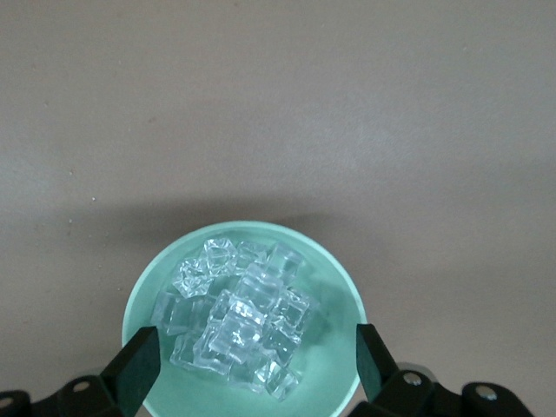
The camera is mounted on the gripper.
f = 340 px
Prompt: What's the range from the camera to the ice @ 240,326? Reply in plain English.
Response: The ice @ 240,326 has a depth from the camera of 21.1 centimetres.

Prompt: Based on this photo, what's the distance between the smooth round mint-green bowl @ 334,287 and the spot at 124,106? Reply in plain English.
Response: From the smooth round mint-green bowl @ 334,287 to the spot at 124,106 it is 17.9 centimetres.

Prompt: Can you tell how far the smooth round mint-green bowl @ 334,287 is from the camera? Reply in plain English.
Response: Along the camera's viewing axis, the smooth round mint-green bowl @ 334,287 is 19.6 centimetres out.

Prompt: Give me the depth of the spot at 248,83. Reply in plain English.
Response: As far as I can tell, the spot at 248,83 is 22.2 centimetres from the camera.

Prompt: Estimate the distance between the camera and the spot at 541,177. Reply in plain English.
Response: Along the camera's viewing axis, the spot at 541,177 is 23.1 centimetres out.

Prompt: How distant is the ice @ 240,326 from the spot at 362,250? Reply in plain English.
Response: The real-world distance between the spot at 362,250 and the ice @ 240,326 is approximately 9.6 centimetres.

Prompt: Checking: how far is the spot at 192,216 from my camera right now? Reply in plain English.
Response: In camera coordinates, the spot at 192,216 has a depth of 23.0 centimetres.

